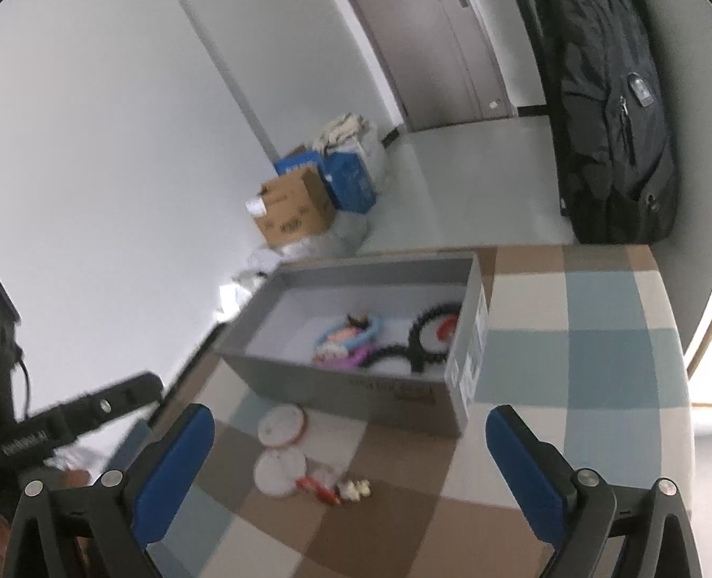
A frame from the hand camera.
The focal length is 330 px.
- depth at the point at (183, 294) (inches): 41.0
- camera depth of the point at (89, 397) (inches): 4.6
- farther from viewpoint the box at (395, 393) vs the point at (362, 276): point at (362, 276)
